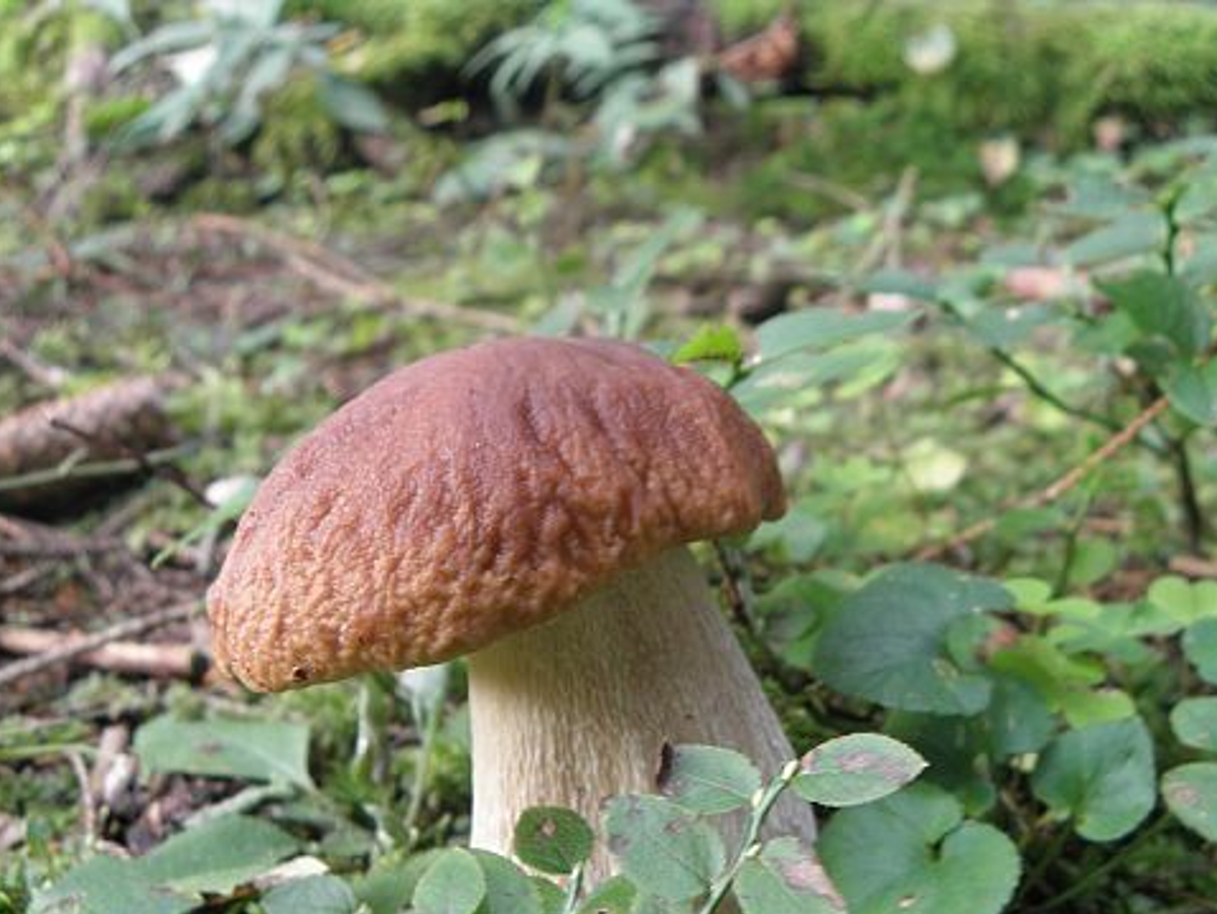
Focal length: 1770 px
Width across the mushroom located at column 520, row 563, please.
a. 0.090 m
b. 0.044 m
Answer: a.
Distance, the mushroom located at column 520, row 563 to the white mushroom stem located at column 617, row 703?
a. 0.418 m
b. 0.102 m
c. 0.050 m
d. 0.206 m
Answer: c.
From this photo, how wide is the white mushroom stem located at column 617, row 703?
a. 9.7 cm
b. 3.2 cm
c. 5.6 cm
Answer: c.
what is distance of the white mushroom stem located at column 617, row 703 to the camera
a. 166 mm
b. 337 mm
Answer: b.
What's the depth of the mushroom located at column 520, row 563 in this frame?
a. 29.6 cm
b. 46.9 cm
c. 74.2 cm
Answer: a.
